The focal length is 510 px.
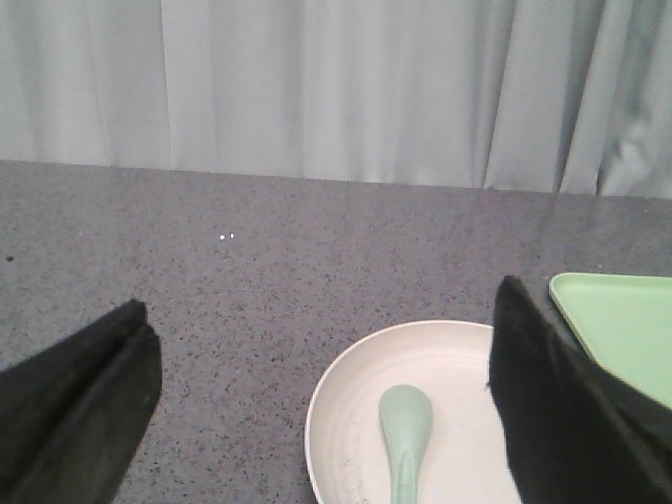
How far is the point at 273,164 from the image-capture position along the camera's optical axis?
72.9 cm

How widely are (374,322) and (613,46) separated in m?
0.48

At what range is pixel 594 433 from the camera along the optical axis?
7.3 centimetres

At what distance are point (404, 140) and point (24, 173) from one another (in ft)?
1.67

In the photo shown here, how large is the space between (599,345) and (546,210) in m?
0.28

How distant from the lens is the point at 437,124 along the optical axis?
70.0 cm

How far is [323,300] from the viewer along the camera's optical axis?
48.1 cm

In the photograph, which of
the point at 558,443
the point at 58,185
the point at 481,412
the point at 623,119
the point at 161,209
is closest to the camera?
the point at 558,443

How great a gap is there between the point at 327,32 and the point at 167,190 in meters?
0.29

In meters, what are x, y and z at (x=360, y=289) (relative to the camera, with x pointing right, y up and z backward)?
(0.023, -0.059, -0.502)

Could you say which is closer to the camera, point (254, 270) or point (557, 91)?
point (254, 270)

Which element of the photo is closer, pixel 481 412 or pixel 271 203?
pixel 481 412

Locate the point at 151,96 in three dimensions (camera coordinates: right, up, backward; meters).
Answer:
(-0.242, 0.174, -0.678)

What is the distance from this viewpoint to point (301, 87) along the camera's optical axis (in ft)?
2.22

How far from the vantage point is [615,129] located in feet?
2.36

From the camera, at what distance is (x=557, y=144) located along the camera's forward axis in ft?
2.33

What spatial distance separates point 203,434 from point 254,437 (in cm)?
3.4

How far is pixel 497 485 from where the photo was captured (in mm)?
325

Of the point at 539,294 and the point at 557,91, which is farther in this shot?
the point at 557,91

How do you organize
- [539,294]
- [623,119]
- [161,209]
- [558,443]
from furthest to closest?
[623,119] → [161,209] → [539,294] → [558,443]

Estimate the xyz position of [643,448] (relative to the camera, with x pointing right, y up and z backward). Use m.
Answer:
(0.038, -0.028, -0.065)

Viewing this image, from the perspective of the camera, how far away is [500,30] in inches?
25.35

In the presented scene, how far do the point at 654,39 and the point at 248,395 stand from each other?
0.65m
